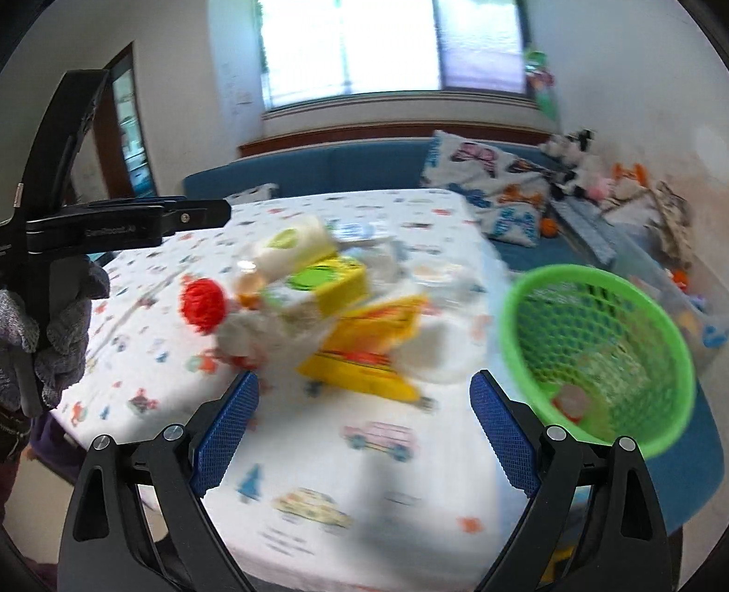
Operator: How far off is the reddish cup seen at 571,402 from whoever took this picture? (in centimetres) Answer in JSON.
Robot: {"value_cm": 28.9}
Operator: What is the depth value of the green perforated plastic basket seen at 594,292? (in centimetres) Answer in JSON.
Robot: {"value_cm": 30.2}
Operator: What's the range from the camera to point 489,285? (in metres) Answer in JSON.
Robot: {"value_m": 0.311}
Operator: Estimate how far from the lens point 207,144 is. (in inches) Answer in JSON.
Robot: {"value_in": 57.9}
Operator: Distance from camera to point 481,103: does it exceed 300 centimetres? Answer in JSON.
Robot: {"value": false}
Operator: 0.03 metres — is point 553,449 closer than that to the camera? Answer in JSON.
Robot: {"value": false}
